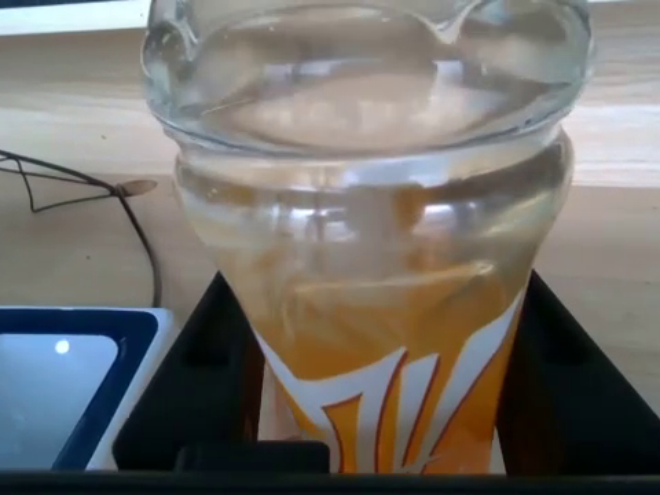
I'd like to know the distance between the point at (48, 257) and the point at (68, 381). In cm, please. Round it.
approximately 27 centimetres
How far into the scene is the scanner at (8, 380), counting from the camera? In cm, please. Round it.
approximately 16 centimetres
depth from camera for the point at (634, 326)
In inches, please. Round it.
approximately 10 inches
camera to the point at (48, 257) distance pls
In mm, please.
approximately 379 millimetres
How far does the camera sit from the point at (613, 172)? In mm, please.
approximately 381 millimetres
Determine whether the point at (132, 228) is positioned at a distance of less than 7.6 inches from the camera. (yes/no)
no
